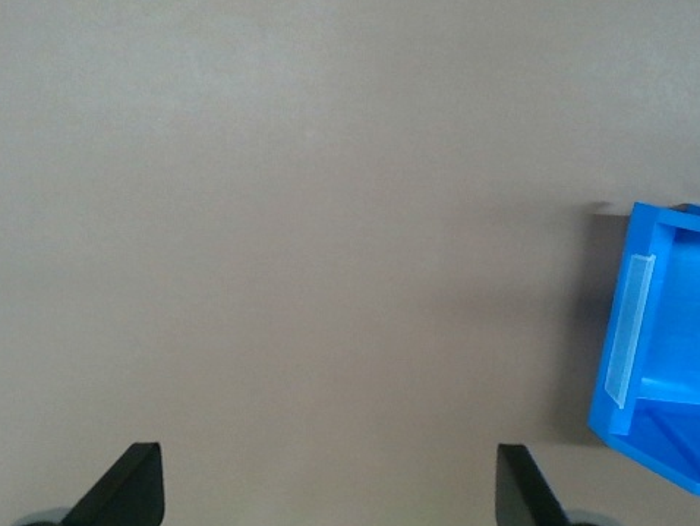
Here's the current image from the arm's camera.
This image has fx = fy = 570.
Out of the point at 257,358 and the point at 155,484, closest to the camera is the point at 155,484.
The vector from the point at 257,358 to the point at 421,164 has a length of 274 millimetres.
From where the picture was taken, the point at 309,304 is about 608 millimetres away.
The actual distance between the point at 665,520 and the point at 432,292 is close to 377 millimetres.
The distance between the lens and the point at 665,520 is 625 millimetres.
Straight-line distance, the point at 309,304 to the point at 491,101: 275 millimetres.
